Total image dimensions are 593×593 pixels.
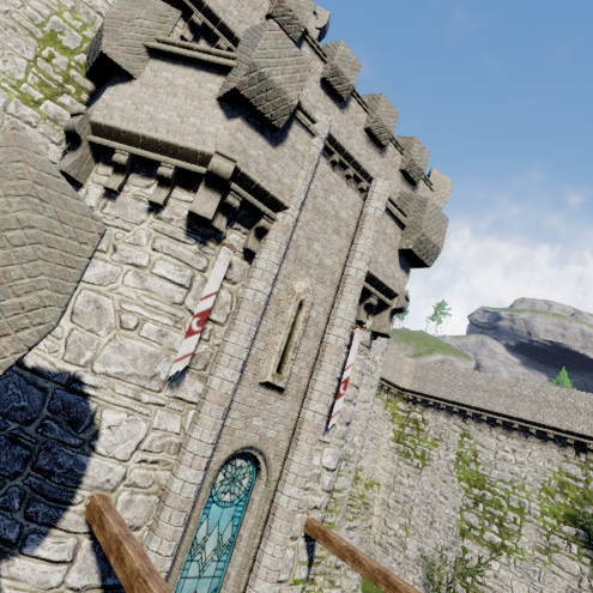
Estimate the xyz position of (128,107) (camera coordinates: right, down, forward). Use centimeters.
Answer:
(-365, -413, 778)

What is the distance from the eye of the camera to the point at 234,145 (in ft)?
25.3

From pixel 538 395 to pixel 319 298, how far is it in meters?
24.1

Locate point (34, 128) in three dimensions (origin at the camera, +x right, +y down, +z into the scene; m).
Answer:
(-6.22, -3.99, 8.35)

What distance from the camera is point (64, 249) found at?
148 inches

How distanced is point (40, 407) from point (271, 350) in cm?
474

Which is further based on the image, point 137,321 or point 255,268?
point 255,268

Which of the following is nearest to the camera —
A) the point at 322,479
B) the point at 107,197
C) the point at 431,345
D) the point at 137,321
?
the point at 137,321

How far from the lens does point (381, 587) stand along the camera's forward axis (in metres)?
8.69

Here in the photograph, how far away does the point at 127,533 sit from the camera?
5833 millimetres

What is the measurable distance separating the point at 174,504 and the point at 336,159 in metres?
12.9

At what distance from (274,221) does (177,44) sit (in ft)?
15.1

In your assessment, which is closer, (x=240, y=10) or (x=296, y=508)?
(x=296, y=508)

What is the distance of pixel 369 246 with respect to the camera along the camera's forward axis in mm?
10828

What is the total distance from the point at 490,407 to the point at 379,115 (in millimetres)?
22804

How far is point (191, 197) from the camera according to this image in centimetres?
783

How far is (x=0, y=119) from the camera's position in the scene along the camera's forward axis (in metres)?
7.90

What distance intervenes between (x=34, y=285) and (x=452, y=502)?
32167 mm

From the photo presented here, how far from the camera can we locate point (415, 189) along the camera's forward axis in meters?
19.2

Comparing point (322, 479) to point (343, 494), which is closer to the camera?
point (322, 479)

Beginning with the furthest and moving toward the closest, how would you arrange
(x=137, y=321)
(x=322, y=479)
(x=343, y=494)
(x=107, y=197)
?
(x=343, y=494) → (x=322, y=479) → (x=107, y=197) → (x=137, y=321)

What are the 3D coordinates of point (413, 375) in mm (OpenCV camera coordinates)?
(9799, 6497, 33945)

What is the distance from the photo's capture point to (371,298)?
11.4 metres
